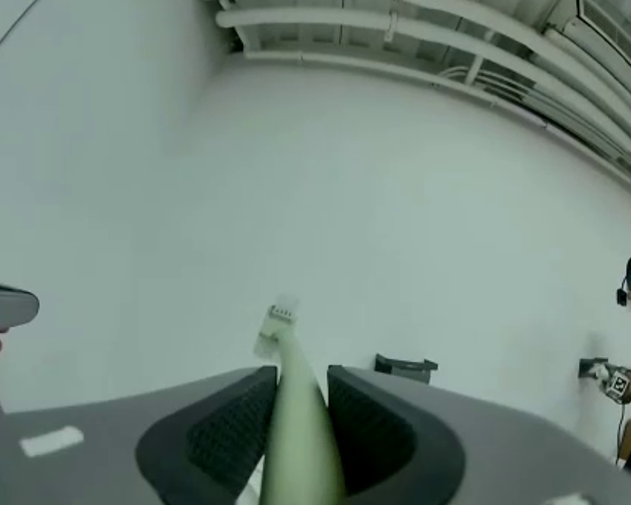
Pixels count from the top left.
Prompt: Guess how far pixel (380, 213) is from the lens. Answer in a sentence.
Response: Its depth is about 87.4 centimetres.

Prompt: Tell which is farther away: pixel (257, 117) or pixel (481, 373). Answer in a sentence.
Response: Pixel (257, 117) is deeper.

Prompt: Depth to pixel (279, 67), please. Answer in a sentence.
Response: It's about 114.1 centimetres away.

